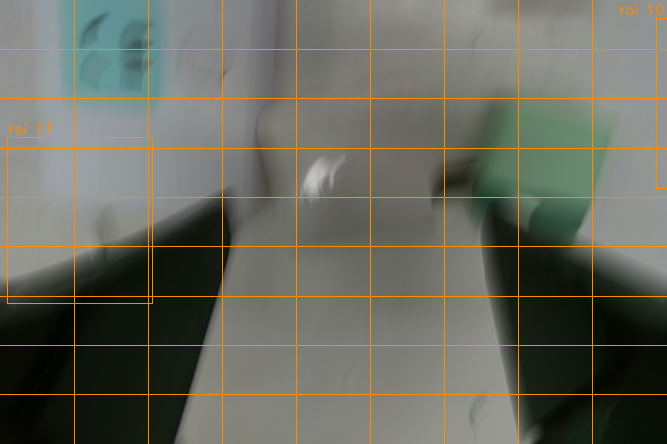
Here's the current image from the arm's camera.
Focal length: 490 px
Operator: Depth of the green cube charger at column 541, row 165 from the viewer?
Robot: 17.3 cm.
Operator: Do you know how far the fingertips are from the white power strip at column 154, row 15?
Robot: 9.4 cm.
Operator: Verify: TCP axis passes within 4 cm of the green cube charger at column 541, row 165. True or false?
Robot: False.
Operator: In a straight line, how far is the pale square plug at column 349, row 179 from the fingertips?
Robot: 2.8 cm.
